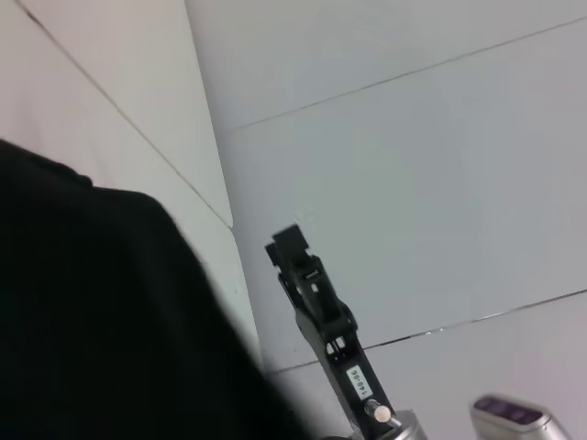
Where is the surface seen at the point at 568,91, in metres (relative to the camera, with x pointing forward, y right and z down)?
(0.719, 0.358, -0.168)

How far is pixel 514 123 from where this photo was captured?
2.367 feet

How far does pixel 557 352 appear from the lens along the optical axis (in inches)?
25.54

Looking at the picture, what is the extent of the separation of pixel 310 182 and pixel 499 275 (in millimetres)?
264

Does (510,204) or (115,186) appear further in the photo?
(510,204)

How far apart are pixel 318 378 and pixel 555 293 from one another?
11.82 inches

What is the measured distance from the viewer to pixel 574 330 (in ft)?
2.136

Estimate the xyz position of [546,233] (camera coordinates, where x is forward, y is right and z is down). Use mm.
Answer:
(683, 313, 13)

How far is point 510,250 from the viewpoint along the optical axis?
26.96 inches

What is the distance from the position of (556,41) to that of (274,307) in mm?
505

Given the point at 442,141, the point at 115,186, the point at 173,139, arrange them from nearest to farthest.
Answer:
the point at 115,186 < the point at 173,139 < the point at 442,141

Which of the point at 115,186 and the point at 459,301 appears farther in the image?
the point at 459,301

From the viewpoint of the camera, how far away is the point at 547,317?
2.164ft

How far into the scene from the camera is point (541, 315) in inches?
26.04

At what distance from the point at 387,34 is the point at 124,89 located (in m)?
0.434

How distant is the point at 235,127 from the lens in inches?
31.08

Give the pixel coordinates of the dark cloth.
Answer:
[111,321]

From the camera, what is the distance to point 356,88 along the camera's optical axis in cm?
77.0
